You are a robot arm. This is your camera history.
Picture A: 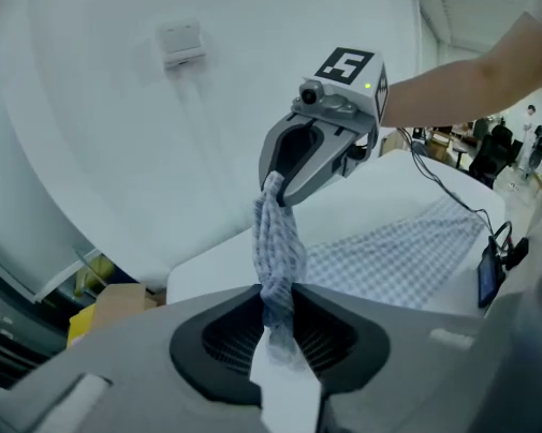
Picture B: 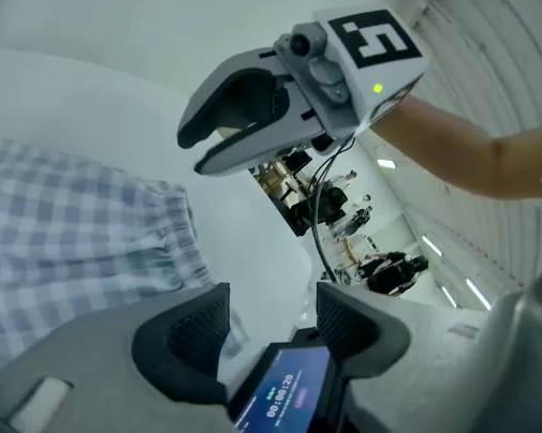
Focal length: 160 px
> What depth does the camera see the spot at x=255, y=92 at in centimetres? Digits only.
12.9
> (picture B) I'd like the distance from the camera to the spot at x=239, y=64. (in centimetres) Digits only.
11.3
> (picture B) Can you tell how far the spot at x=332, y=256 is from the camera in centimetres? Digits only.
358.4
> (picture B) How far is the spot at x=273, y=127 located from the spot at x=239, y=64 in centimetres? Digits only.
7.5
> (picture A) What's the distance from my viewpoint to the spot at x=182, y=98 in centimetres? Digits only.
27.6
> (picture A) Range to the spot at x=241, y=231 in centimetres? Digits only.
56.4
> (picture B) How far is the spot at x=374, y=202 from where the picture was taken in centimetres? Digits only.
410.9
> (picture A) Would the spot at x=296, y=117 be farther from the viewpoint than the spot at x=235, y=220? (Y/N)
N
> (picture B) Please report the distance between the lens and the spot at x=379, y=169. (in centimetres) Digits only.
405.1
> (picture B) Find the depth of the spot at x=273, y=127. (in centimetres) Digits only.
11.9
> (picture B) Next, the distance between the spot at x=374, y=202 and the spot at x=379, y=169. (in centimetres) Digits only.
101.6
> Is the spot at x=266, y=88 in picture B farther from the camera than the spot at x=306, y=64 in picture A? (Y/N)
N
